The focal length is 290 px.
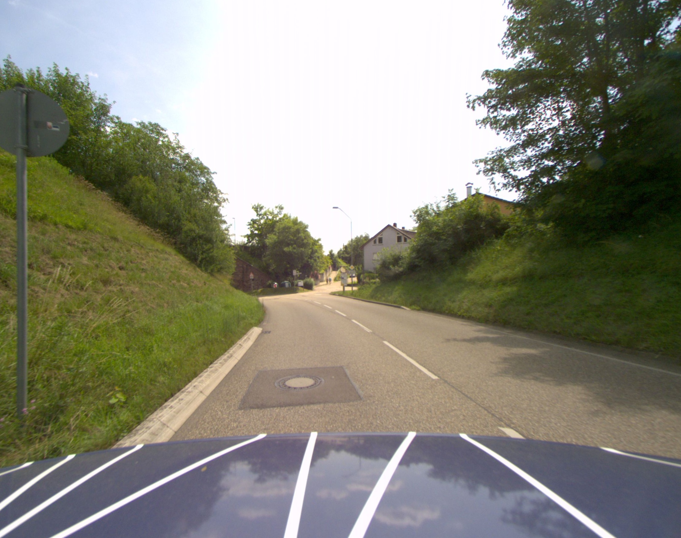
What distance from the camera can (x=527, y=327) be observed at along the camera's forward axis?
905 centimetres

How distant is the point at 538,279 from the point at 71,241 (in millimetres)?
14411

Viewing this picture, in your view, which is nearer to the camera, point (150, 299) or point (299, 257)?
point (150, 299)

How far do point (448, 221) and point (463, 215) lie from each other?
93 cm

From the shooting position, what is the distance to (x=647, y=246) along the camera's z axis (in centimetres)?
848

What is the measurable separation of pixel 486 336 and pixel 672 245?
187 inches

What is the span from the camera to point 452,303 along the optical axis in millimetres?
13834

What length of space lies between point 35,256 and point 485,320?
12806 mm

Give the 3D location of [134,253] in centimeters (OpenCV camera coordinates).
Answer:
(-773, -59, 1021)

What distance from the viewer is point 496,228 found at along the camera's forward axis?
1674 centimetres

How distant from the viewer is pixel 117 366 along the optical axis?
3.04 m

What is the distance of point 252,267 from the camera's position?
51.3 meters

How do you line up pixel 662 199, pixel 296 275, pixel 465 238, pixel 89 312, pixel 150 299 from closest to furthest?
pixel 89 312
pixel 150 299
pixel 662 199
pixel 465 238
pixel 296 275

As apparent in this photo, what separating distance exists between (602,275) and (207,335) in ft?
34.6

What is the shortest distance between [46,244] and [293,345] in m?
6.35

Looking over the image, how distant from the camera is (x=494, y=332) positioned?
9.08m

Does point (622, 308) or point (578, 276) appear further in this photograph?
point (578, 276)

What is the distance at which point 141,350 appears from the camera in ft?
14.7

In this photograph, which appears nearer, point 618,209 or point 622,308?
point 622,308

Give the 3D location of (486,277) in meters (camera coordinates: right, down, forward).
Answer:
(6.25, 0.43, 13.23)

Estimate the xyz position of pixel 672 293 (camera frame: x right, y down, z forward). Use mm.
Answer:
(7031, 550, 6889)

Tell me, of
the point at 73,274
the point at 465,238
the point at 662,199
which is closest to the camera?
the point at 73,274

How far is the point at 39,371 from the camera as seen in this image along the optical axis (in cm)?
270
